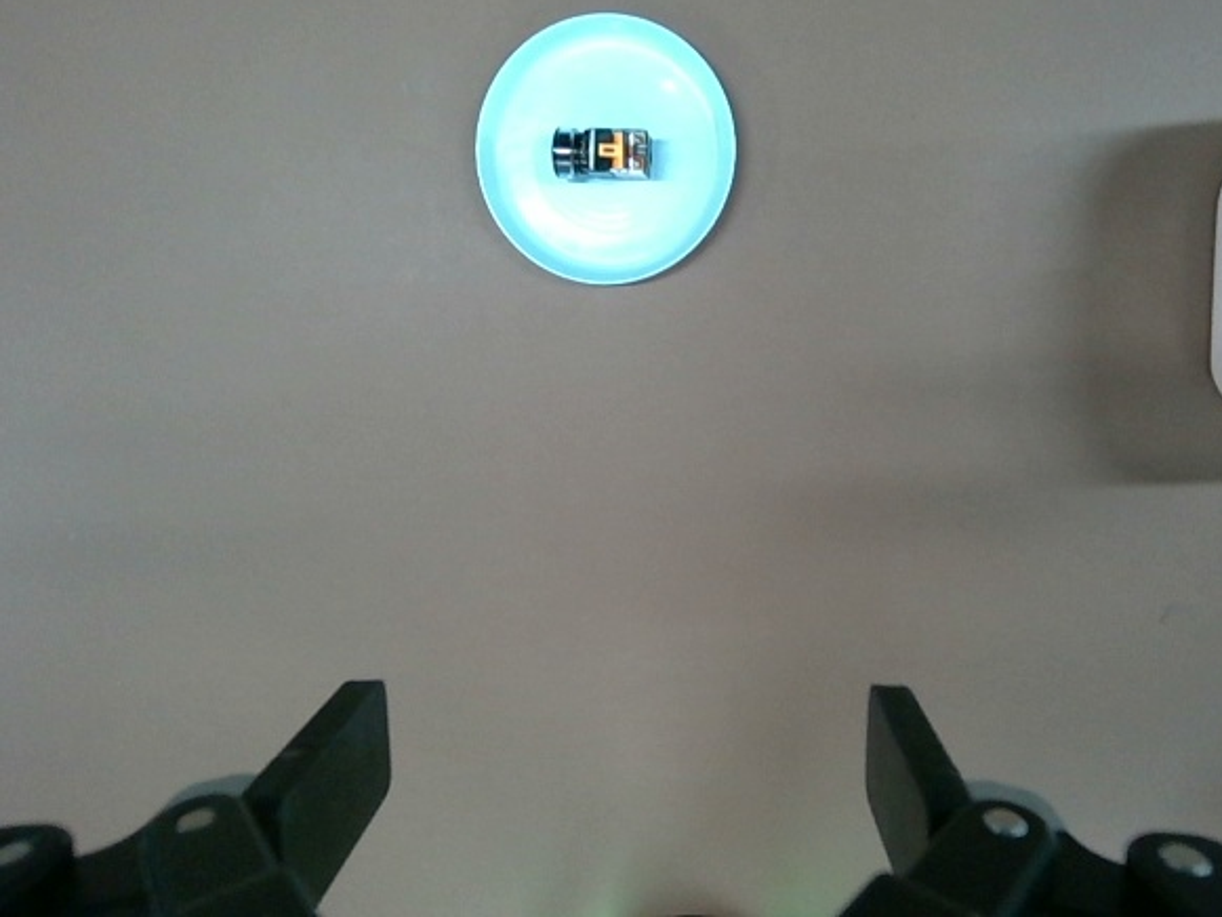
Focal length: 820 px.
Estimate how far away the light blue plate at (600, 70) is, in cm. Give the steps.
True size ≈ 18.4 cm
Opposite edges: (605, 15), (605, 282)
Apparent size = 282 - 15 = 267 px
Depth = focal length * true size / apparent size = 820 * 18.4 / 267 = 56.5 cm
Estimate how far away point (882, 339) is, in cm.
60.1
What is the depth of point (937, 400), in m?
0.605
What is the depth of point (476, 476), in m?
0.636
